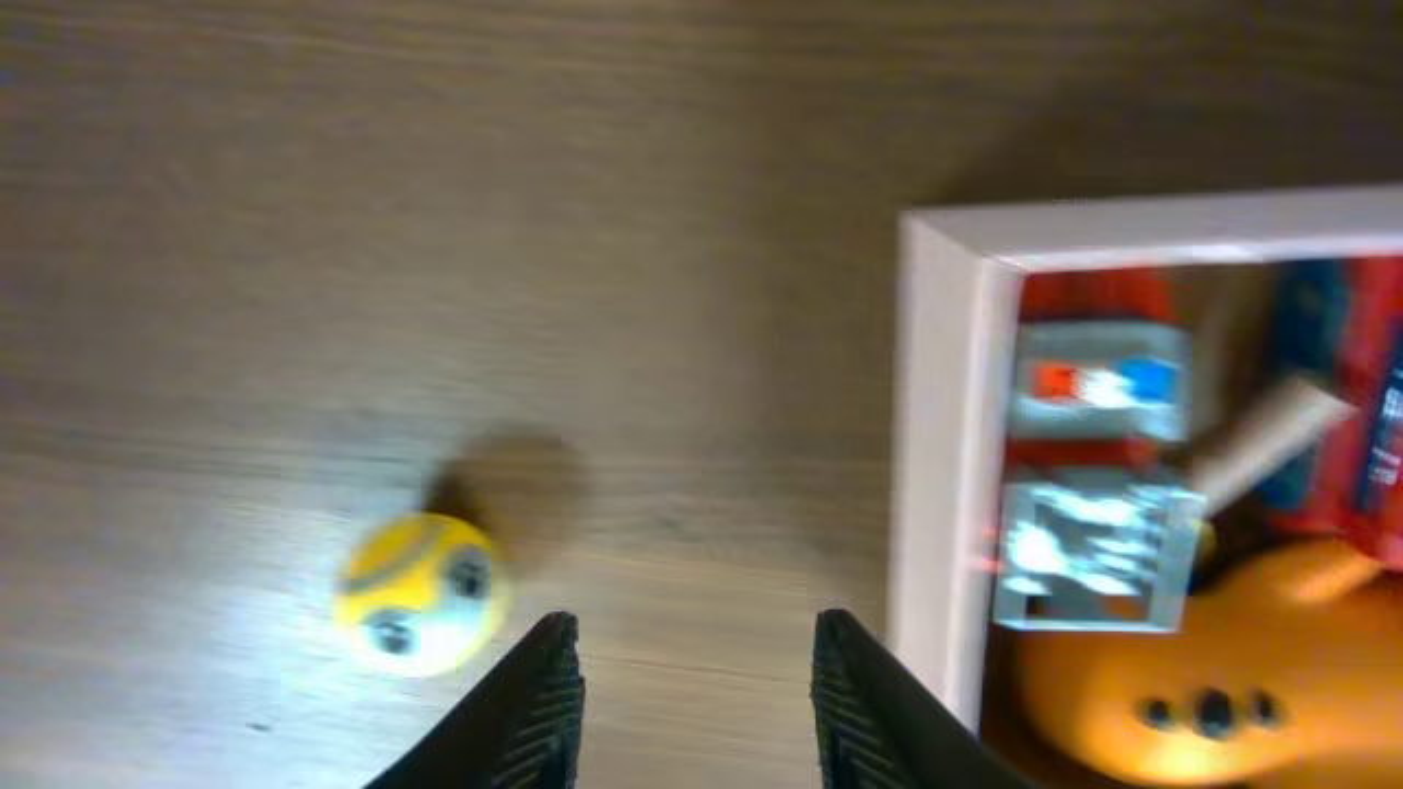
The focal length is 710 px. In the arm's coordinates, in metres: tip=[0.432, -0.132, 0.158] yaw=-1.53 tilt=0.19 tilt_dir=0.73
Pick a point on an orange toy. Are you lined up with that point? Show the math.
Orange toy: pixel (1255, 700)
Where the gripper would land: (758, 350)
Gap right in the picture: about 0.147 m
Gap up in the picture: about -0.080 m
Picture right, in the arm's axes = (cos(yaw), sin(yaw)) = (cos(-1.53), sin(-1.53)) = (0.041, -0.999)
Picture up, in the arm's axes = (-sin(yaw), cos(yaw)) = (0.999, 0.041)
Move = gap right * picture right + gap up * picture up = 0.147 * (0.041, -0.999) + (-0.080) * (0.999, 0.041) = (-0.074, -0.150) m
New position = tip + move = (0.432, -0.132) + (-0.074, -0.150) = (0.358, -0.282) m
Distance to move = sqrt((-0.074)^2 + (-0.150)^2) = 0.167 m
Lined up (within 0.02 m)? 0.167 >= 0.02, so no
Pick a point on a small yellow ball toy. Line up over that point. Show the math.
Small yellow ball toy: pixel (421, 584)
Where the gripper would land: (758, 350)
Gap right in the picture: about -0.110 m
Gap up in the picture: about -0.076 m
Picture right, in the arm's axes = (cos(yaw), sin(yaw)) = (cos(-1.53), sin(-1.53)) = (0.041, -0.999)
Picture up, in the arm's axes = (-sin(yaw), cos(yaw)) = (0.999, 0.041)
Move = gap right * picture right + gap up * picture up = -0.110 * (0.041, -0.999) + (-0.076) * (0.999, 0.041) = (-0.080, 0.107) m
New position = tip + move = (0.432, -0.132) + (-0.080, 0.107) = (0.352, -0.025) m
Distance to move = sqrt((-0.080)^2 + 0.107^2) = 0.134 m
Lined up already (within 0.02 m)? 0.134 >= 0.02, so no
